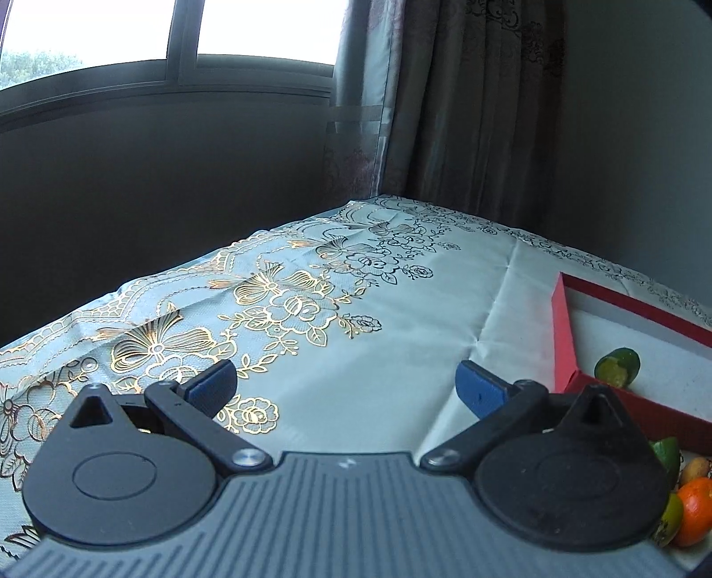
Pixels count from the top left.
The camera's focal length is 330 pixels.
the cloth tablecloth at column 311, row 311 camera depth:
11 inches
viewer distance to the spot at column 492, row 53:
26 inches
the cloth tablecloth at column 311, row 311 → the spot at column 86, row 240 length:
25 inches
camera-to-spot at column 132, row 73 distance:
20 inches
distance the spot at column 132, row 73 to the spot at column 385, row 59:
22 inches
